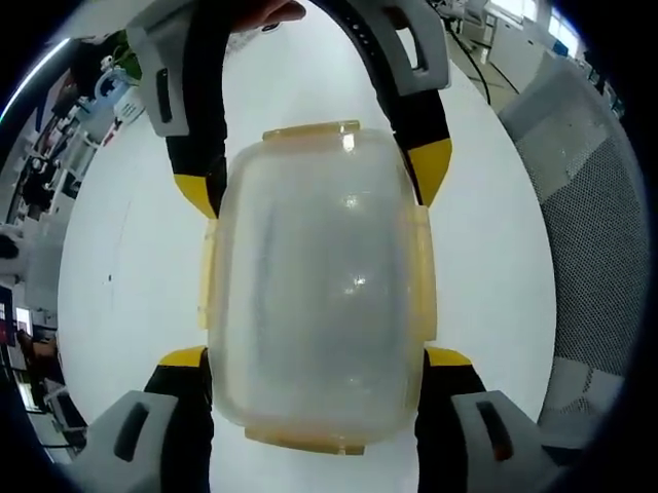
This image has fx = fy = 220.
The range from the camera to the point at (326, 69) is 244 millimetres.
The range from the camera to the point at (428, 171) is 84 millimetres.
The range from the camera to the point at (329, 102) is 218 millimetres.
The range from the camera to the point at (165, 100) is 55 millimetres.
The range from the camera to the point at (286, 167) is 140 millimetres.
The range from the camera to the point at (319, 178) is 137 millimetres.
